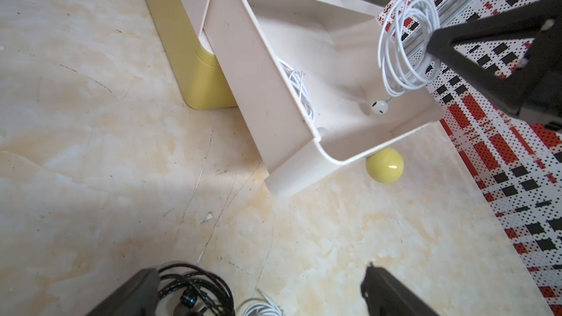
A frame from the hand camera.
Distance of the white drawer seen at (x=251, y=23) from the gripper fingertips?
about 13.5 cm
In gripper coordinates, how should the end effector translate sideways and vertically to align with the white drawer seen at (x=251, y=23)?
0.6 cm left, 9.3 cm up
